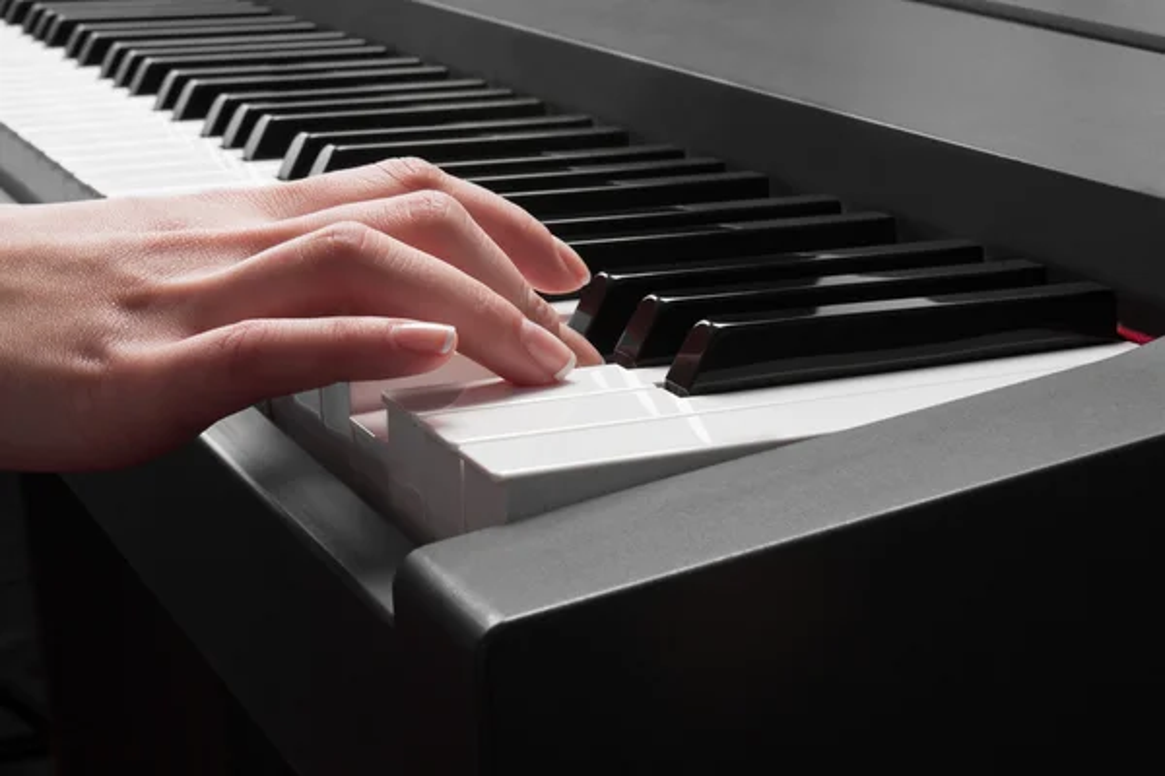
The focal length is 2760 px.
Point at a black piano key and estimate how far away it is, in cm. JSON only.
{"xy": [888, 338], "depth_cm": 52.6}
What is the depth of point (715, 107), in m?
0.67
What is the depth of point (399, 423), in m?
0.48
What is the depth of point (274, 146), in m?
0.73
